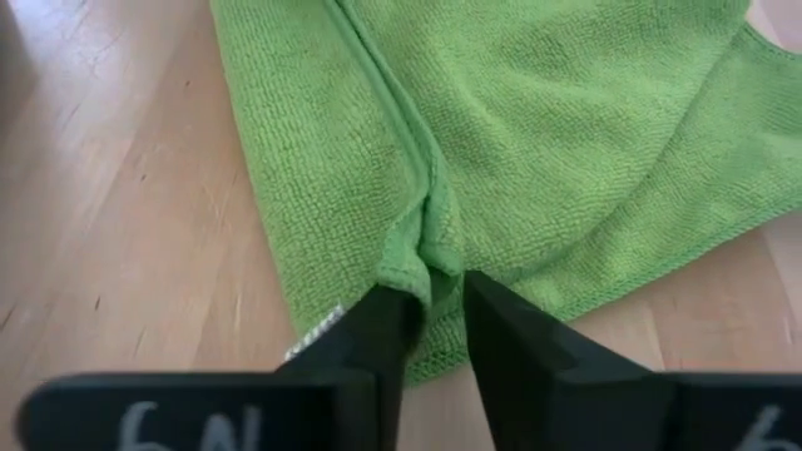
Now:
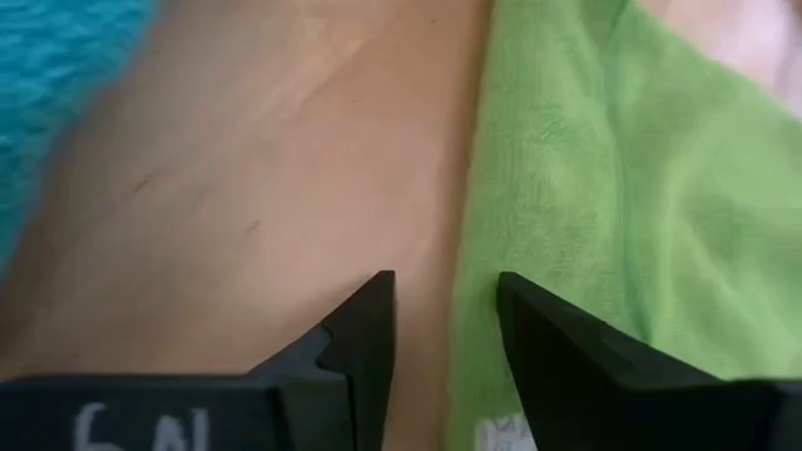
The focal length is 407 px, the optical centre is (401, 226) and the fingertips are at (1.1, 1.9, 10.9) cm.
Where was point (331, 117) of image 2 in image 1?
[129, 199]
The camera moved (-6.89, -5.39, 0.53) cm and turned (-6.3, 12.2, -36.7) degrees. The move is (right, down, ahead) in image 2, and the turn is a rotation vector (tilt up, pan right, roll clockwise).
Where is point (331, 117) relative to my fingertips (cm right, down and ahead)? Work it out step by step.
Match in image 1: (129, 199)
Lens distortion: small
Without the rotation = (129, 199) rotated by (6.3, -12.2, 36.7) degrees = (79, -77)
Shift in x = 79 - 331 = -252 px
Pixels from centre = 79 - 401 = -322 px
Depth = (focal length * move right - pixels from centre * move ahead) / shift = (407 * (-6.89) - (-322) * 0.53) / (-252) = (-2804.23 - (-170.66)) / (-252) = -2633.57 / (-252) = 10.5 cm
Right of the camera = (x - centre x) * depth / focal length = (331 - 401) * 10.5 / 407 = -1.8 cm
Down from the camera = (y - centre y) * depth / focal length = (117 - 226) * 10.5 / 407 = -2.8 cm
Offset = (right, down, depth) - fingertips = (-1.8, -2.8, 10.5) - (1.1, 1.9, 10.9) = (-2.9, -4.7, -0.4) cm
Between the fingers? no
